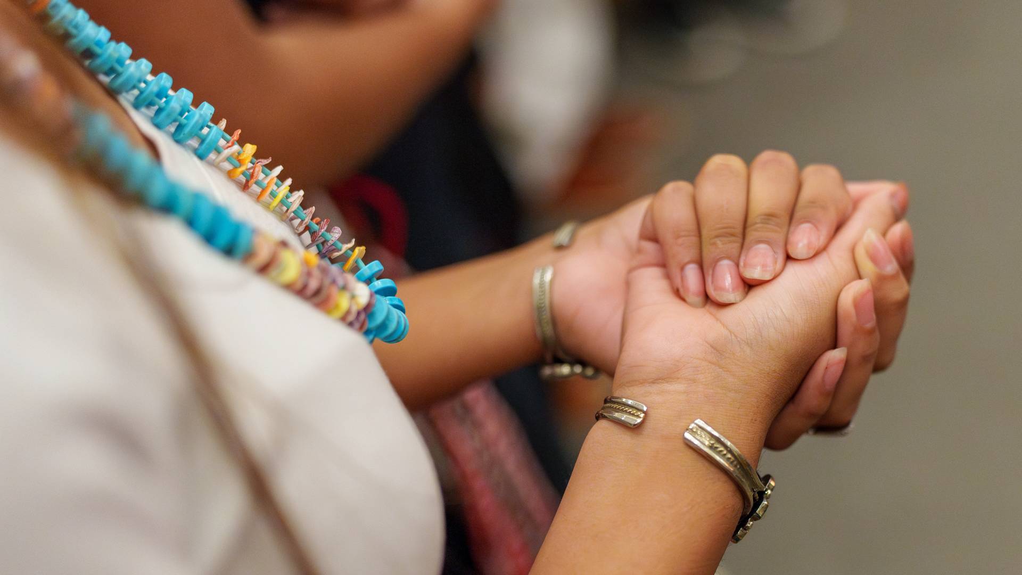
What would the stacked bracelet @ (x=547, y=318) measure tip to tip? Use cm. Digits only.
6.2

